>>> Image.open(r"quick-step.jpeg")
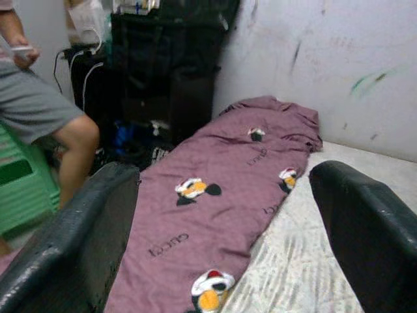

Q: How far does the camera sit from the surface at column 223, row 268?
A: 53.5 cm
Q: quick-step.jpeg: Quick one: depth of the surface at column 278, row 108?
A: 122.4 cm
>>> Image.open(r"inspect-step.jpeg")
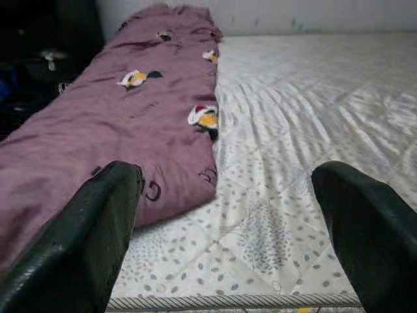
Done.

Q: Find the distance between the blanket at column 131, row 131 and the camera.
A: 51.6 cm
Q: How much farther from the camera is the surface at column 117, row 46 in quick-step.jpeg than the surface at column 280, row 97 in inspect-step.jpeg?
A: 46.9 cm
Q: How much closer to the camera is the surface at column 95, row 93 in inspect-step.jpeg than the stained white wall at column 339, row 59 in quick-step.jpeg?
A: 37.7 cm
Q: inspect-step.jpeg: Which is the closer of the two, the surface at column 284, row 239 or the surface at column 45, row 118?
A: the surface at column 284, row 239
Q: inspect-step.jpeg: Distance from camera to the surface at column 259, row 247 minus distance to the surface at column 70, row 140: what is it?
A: -18.1 cm
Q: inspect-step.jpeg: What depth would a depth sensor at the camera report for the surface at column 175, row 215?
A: 35.9 cm
